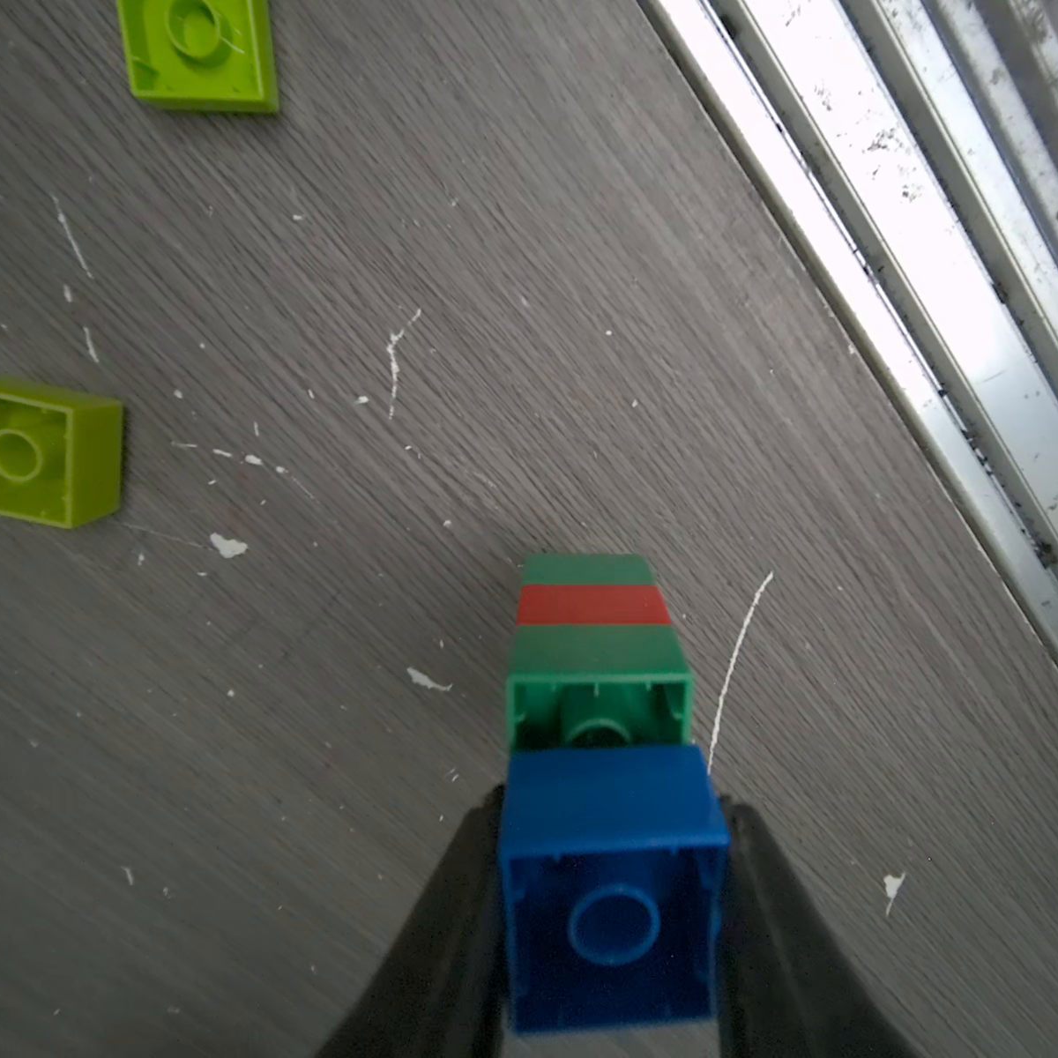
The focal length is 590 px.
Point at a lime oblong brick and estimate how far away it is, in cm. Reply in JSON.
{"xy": [31, 443], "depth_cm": 16.3}
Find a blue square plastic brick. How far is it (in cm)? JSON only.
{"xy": [613, 835], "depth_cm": 8.0}
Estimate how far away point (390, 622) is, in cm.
19.9
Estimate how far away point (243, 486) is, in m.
0.185
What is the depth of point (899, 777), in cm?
23.0
